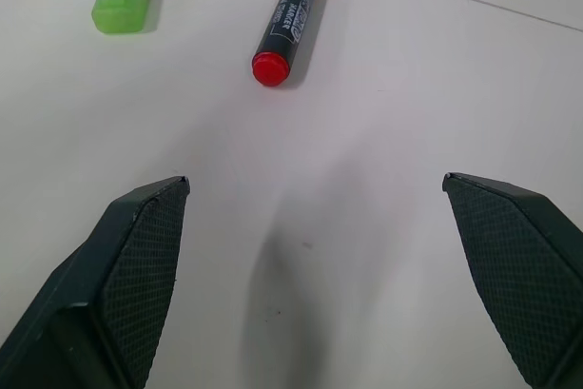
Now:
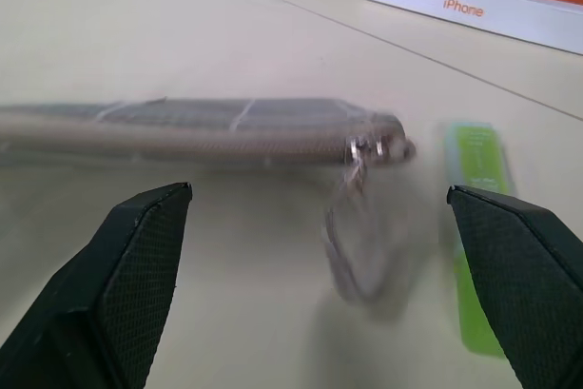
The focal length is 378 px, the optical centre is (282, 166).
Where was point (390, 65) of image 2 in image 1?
out of view
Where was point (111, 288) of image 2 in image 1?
on the gripper
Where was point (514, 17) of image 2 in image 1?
out of view
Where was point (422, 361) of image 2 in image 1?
[61, 59]
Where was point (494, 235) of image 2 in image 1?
on the gripper
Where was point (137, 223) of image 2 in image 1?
on the gripper
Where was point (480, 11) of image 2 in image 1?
out of view
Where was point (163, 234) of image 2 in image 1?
on the gripper
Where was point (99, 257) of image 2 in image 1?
on the gripper
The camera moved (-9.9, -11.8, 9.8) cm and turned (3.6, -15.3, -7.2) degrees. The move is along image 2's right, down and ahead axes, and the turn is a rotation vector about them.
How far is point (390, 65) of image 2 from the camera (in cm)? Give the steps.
In image 1: out of view, so can't triangulate
Depth by eye ≈ 25.0 cm
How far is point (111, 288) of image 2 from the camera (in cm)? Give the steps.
In image 1: it moves with the camera, so can't triangulate
Depth by eye ≈ 5.8 cm
